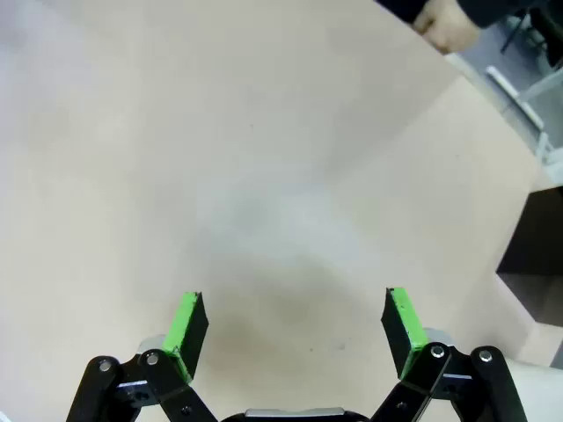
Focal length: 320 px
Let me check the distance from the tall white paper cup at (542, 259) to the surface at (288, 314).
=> not in the image
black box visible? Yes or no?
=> yes
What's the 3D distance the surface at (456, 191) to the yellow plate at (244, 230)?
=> can't see any yellow plate
